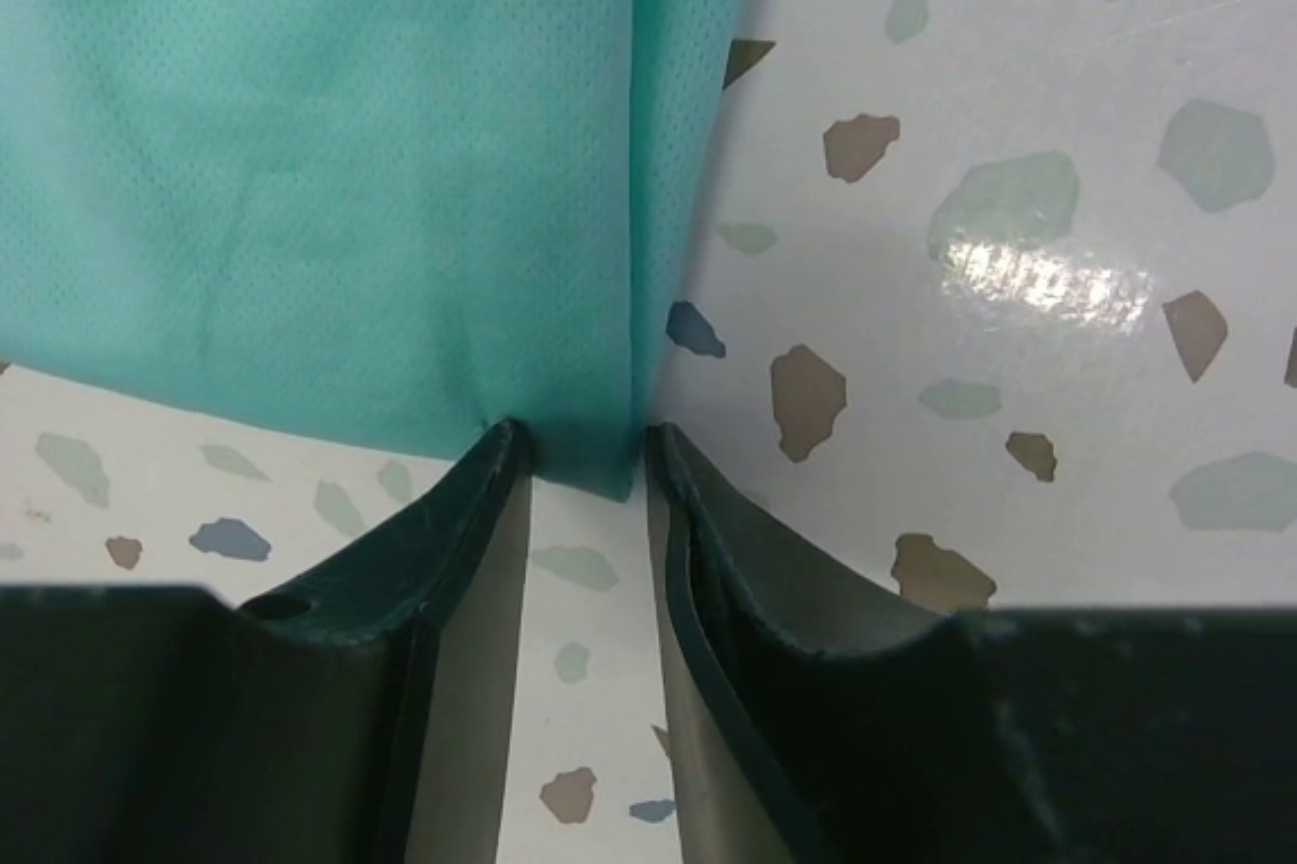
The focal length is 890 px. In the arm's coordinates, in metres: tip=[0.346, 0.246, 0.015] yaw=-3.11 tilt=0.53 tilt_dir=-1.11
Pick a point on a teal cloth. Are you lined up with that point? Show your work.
Teal cloth: at (287, 107)
Where the gripper would land: (584, 443)
Error right in the image: about -0.043 m
Error up in the image: about 0.054 m
Image right, in the arm's axes = (cos(yaw), sin(yaw)) = (cos(-3.11), sin(-3.11)) = (-1.000, -0.032)
Image up, in the arm's axes = (-sin(yaw), cos(yaw)) = (0.032, -1.000)
Move = error right * image right + error up * image up = -0.043 * (-1.000, -0.032) + 0.054 * (0.032, -1.000) = (0.045, -0.053) m
Target = tip + move = (0.346, 0.246) + (0.045, -0.053) = (0.391, 0.193) m
Length of the move = sqrt(0.045^2 + (-0.053)^2) = 0.070 m
Lined up (within 0.02 m)? 0.070 >= 0.02, so no
